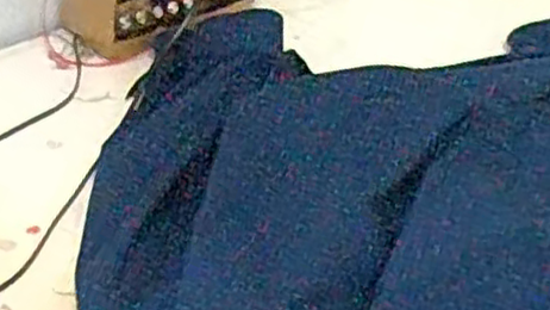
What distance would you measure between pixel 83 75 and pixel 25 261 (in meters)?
0.211

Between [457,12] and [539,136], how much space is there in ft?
0.922

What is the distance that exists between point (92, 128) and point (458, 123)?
0.278 metres

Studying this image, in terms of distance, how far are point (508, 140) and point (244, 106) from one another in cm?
19.3

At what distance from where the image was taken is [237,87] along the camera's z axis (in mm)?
641

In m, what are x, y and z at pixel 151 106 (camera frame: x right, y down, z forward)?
(-0.095, -0.037, 0.631)

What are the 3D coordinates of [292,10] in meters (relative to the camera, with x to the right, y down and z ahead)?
(0.016, -0.140, 0.808)

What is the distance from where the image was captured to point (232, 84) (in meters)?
0.646

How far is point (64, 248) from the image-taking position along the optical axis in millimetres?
536

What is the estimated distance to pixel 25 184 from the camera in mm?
574

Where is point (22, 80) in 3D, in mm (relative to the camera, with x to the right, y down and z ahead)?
(-208, -61, 667)

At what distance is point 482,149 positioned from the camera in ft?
1.978

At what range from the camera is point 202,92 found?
2.089 feet

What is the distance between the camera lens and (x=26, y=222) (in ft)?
1.800

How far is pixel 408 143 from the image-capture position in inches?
23.85

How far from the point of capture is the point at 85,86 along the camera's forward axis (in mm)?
677

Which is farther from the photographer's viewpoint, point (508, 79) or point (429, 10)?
point (429, 10)

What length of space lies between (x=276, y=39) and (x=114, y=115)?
157mm

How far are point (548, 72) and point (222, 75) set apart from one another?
0.254 metres
